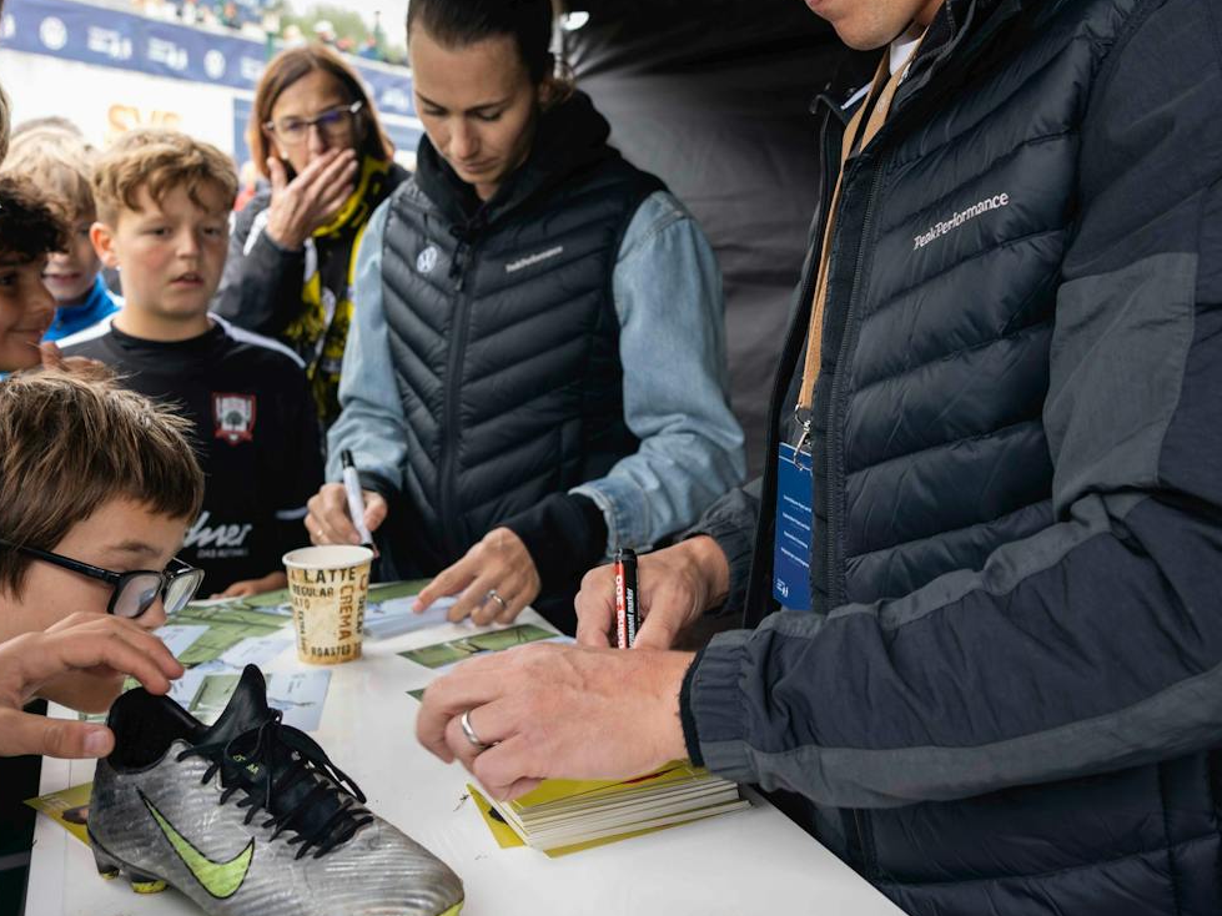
farther from camera: the silver gray cleat upper seen at (259, 829) or the black eyeglasses seen at (129, 583)?
a. the black eyeglasses
b. the silver gray cleat upper
a. the black eyeglasses
Distance from the black eyeglasses seen at (129, 583) to the accreditation badge seen at (793, 526)?
a. 24.4 cm
b. 51.9 cm
b. 51.9 cm
Do you think the spot at (1203, 677) or the accreditation badge seen at (793, 526) is closer to the camera?
a. the spot at (1203, 677)
b. the accreditation badge seen at (793, 526)
a. the spot at (1203, 677)
Depth estimate for the spot at (1190, 23), please.
a. 9.8 cm
b. 37.0 cm
c. 72.0 cm
d. 19.0 cm
c. 72.0 cm
